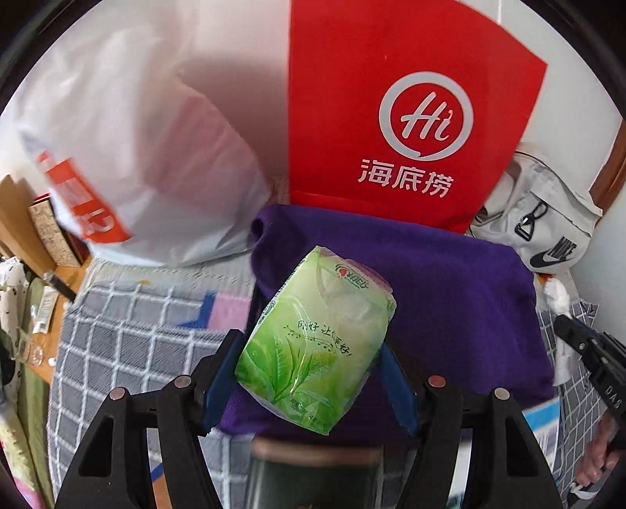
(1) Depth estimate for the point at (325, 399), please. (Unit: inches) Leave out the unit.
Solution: 3.7
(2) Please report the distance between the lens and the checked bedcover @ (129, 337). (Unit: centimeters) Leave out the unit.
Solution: 18.6
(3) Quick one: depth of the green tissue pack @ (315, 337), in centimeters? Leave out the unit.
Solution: 10.0
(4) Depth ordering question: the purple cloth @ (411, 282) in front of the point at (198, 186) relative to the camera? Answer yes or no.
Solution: No
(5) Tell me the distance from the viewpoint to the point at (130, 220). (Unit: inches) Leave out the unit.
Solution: 5.4
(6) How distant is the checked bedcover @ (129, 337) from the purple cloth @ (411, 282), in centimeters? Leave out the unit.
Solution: 30.0
